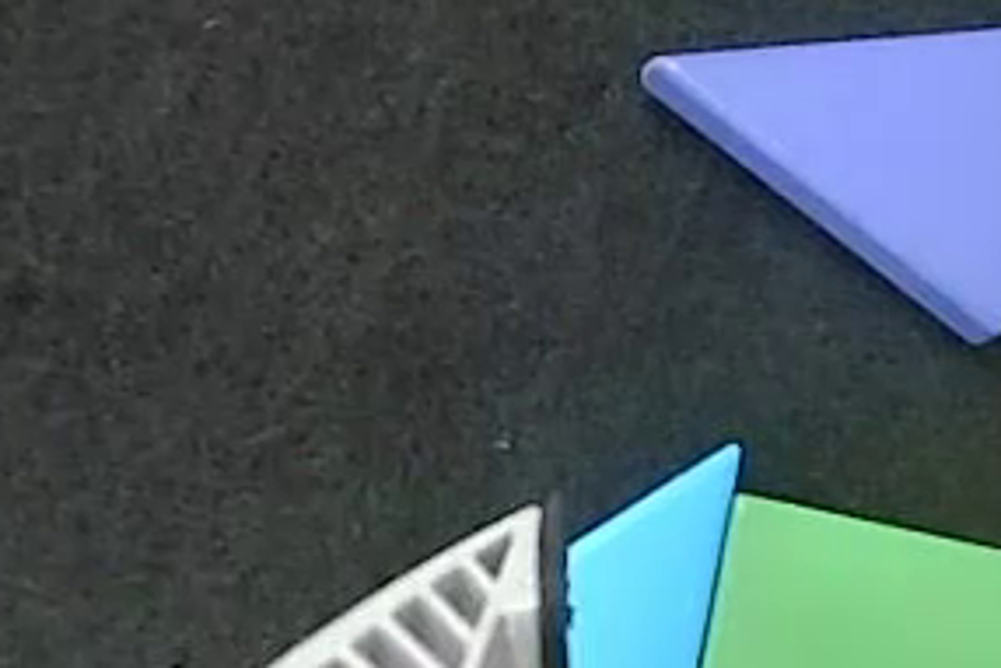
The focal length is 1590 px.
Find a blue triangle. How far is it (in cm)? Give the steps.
Pixel: (950, 159)
Edge pixels: (928, 37), (951, 326)
Size in the image = sqrt((951 - 928)**2 + (326 - 37)**2) = 290 px
True size ~ 3.1 cm
Distance from the camera = focal length * true size / size in the image = 1590 * 3.1 / 290 = 17.0 cm
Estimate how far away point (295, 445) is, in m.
0.162
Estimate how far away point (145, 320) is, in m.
0.162
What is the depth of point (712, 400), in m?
0.169
